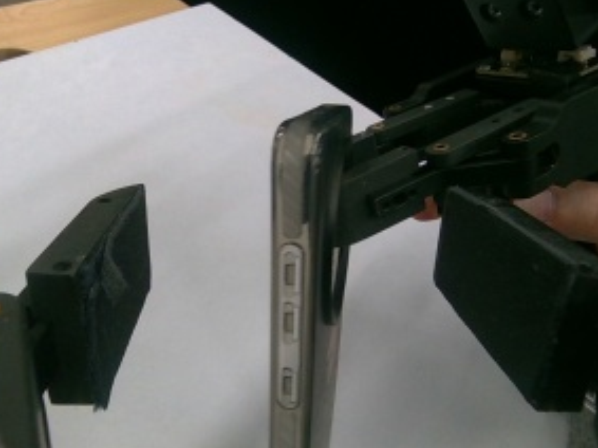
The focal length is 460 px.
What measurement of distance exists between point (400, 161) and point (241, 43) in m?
0.404

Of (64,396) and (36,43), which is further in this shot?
(36,43)

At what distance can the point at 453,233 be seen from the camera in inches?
3.81

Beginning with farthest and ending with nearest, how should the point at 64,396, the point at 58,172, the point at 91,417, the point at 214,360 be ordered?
the point at 58,172 → the point at 214,360 → the point at 91,417 → the point at 64,396

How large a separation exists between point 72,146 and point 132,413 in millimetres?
197

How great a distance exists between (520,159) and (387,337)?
20.1 cm

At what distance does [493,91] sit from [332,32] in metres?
0.890

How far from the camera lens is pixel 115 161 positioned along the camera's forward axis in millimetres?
329

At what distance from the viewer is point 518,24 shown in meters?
0.182

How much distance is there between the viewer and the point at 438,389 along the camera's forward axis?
1.031 ft

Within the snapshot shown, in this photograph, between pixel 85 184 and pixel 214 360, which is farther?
pixel 85 184

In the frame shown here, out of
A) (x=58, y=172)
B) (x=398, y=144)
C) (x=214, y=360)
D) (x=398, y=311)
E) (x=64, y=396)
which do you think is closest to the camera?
(x=64, y=396)

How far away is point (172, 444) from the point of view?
0.228 m

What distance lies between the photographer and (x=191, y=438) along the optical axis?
23.4cm

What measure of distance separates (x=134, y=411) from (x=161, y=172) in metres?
0.176

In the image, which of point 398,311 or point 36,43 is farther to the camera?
point 36,43

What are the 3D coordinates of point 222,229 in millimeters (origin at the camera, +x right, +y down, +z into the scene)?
(-55, 4, 328)

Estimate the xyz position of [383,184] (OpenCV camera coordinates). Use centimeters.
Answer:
(2.7, -1.3, 15.5)

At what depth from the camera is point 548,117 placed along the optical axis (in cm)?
15.6

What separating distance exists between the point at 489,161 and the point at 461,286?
0.074 metres

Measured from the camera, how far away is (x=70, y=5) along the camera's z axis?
18.51 inches

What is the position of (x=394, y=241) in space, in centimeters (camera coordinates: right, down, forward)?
(7.7, 1.4, 38.9)

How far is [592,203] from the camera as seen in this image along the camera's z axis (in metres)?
0.181
